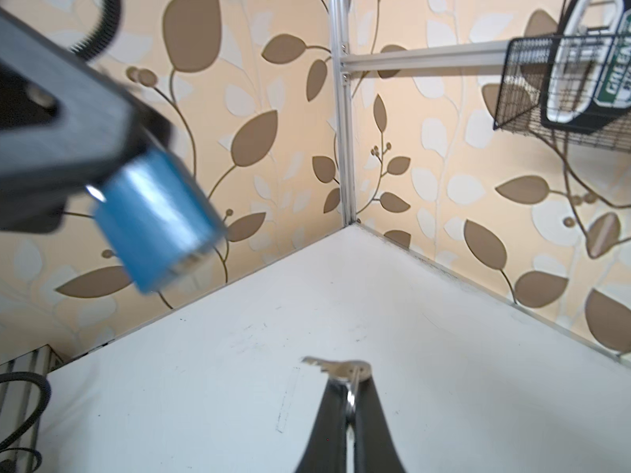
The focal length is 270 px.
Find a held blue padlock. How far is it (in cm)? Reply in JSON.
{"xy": [155, 217], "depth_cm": 6.3}
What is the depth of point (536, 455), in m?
0.33
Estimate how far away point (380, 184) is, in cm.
74.6
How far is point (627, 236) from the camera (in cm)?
39.1
